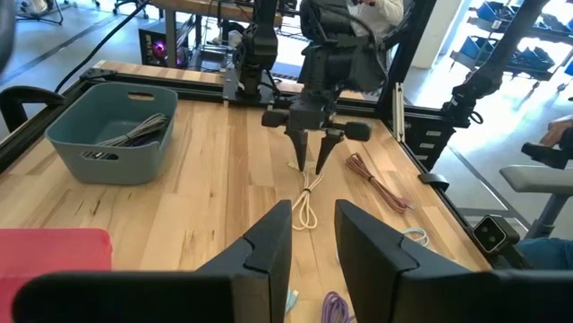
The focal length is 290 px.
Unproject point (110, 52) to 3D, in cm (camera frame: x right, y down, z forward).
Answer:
(-191.5, -120.1, 308.8)

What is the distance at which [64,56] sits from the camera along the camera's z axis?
2833 mm

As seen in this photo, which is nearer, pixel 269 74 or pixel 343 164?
pixel 343 164

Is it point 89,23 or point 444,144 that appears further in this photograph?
point 89,23

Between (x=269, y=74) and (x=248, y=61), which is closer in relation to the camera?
(x=248, y=61)

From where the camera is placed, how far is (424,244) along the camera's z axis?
0.44 meters

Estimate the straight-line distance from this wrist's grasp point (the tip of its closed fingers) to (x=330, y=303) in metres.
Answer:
0.27

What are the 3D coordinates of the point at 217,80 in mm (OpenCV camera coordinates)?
(-196, -230, 793)

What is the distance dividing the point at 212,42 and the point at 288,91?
2.72m

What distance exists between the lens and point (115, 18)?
4.14 meters

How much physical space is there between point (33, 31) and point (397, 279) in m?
4.50

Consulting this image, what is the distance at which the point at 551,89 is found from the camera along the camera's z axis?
472.0cm

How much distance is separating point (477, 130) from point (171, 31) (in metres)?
2.96

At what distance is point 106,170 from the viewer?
40.8 cm

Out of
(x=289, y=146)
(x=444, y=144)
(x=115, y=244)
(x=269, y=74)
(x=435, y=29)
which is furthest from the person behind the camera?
(x=435, y=29)

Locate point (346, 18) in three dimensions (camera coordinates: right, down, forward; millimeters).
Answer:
(84, -214, 425)

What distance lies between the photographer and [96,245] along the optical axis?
0.30 metres

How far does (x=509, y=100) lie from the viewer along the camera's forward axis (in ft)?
13.03

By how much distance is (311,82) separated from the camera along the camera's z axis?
18.02 inches

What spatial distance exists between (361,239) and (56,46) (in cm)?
400.5

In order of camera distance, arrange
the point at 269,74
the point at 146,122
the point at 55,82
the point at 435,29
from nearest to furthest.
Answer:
the point at 146,122 < the point at 269,74 < the point at 55,82 < the point at 435,29

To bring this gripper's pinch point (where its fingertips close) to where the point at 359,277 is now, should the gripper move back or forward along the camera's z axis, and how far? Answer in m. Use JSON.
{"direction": "back", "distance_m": 0.029}

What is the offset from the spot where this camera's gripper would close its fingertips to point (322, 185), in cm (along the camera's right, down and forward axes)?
(5.1, 1.8, 41.2)

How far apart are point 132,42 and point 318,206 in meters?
3.81

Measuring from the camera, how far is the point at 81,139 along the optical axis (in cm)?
46.1

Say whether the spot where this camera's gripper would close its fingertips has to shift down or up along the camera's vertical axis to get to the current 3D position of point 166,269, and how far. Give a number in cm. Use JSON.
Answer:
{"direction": "down", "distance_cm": 10.6}

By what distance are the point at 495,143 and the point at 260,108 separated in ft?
9.61
